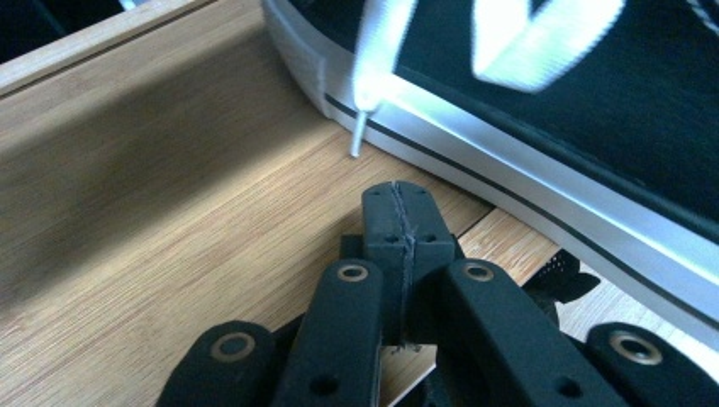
I'd like the distance from the camera to the white sole located at x=524, y=195. Answer in centimetres. Digits only.
Answer:
10.0
Tell me which of point x=419, y=321 and point x=555, y=267 is more distant from the lens.
Answer:
point x=555, y=267
Depth of point x=138, y=267 from the viewer (centimetres)? Digits only.
Answer:
11.6
Let me know the depth of point x=496, y=273. Answer in centimetres. Digits only.
Answer:
7.1
How far does the camera sit from point x=714, y=234 (centimetres)? Digits only.
Answer:
7.7
Between point x=155, y=73 and point x=180, y=278, which is at greater depth?
Answer:
point x=155, y=73
